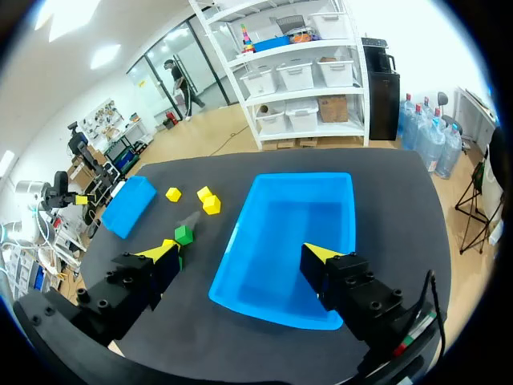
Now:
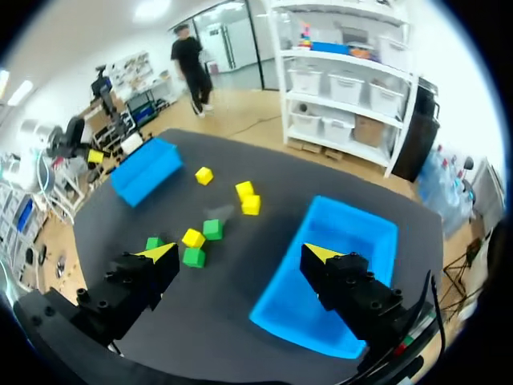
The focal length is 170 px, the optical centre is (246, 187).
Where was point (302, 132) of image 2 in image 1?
[272, 132]
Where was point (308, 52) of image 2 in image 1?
[252, 55]
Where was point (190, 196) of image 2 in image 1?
[164, 214]
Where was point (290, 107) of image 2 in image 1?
[254, 112]
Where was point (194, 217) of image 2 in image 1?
[170, 231]
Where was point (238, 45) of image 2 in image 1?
[193, 70]
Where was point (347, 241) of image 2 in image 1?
[309, 209]
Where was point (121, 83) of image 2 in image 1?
[96, 136]
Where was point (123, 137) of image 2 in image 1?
[111, 187]
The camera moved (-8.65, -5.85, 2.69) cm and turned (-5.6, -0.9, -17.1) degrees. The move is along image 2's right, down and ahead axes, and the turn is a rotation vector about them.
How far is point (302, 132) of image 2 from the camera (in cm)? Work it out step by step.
In image 1: (272, 132)
Lens distortion: small
Without the rotation = (272, 132) rotated by (5.6, 0.9, 17.1) degrees = (294, 124)
Disparity in x = 294 - 302 = -8 px, too small to triangulate
Depth ~ 149.4 cm
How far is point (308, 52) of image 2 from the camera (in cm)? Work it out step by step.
In image 1: (252, 55)
Lens distortion: too large to triangulate
Depth ~ 90.3 cm
